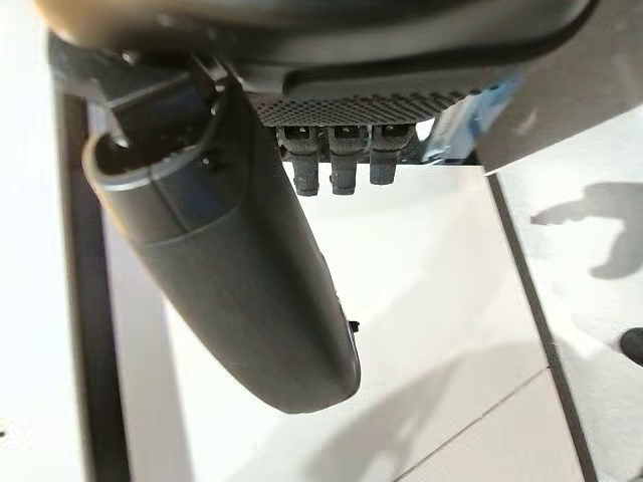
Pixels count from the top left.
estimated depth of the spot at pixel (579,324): 72.7cm
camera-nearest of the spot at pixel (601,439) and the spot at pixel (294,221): the spot at pixel (294,221)
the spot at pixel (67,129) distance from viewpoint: 30.3cm
